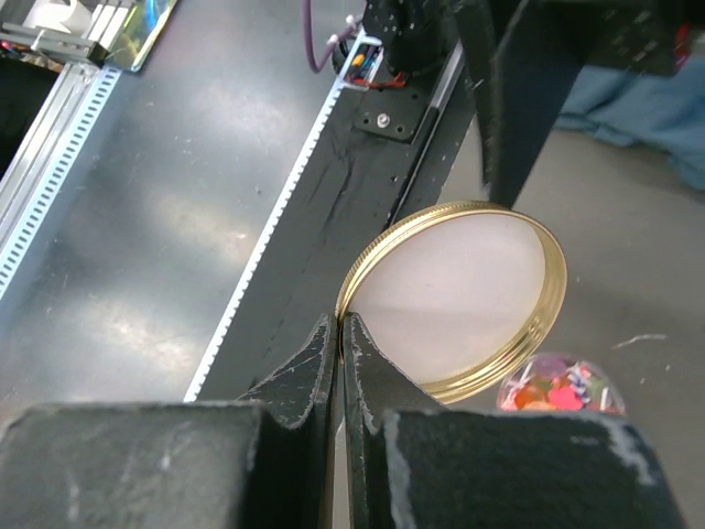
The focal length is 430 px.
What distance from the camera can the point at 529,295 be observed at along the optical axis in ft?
0.538

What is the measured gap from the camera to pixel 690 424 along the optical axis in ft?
1.053

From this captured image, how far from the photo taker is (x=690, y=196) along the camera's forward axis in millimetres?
357

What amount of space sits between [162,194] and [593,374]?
502 mm

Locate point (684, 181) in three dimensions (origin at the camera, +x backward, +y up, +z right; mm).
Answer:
(-352, 72, 274)

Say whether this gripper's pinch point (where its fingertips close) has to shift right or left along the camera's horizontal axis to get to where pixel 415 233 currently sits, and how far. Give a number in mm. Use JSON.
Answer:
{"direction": "right", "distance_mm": 23}

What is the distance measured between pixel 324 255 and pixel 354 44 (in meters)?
0.257

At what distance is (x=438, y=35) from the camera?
0.421 metres

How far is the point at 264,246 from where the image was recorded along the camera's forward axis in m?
0.473

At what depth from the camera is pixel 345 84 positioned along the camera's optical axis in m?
0.494

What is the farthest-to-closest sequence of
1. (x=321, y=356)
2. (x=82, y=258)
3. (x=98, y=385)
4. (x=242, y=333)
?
(x=82, y=258) → (x=98, y=385) → (x=242, y=333) → (x=321, y=356)

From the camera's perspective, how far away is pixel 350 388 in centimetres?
8.7

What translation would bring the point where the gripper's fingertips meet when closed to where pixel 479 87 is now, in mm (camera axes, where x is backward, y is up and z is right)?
(-16, 90, 53)

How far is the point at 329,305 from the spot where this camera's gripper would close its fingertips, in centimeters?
28.5

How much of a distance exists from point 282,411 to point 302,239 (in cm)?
39.4

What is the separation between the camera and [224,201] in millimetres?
506

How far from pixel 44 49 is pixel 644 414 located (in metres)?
0.891

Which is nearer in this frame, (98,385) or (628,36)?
(628,36)

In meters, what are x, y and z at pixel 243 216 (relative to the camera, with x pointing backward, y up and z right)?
(-0.492, 0.059, -0.123)

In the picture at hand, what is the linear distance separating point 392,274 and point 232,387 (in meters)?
0.346

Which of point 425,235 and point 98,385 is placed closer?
point 425,235

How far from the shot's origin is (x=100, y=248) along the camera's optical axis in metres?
0.549

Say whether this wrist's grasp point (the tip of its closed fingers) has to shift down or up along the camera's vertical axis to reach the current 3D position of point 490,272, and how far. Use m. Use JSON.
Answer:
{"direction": "up", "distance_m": 0.019}

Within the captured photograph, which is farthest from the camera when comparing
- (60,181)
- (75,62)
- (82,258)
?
(75,62)

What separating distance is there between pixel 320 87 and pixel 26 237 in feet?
1.494

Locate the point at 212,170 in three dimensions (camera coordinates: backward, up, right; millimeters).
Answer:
(-524, 119, -171)

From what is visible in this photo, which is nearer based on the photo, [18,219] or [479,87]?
[479,87]
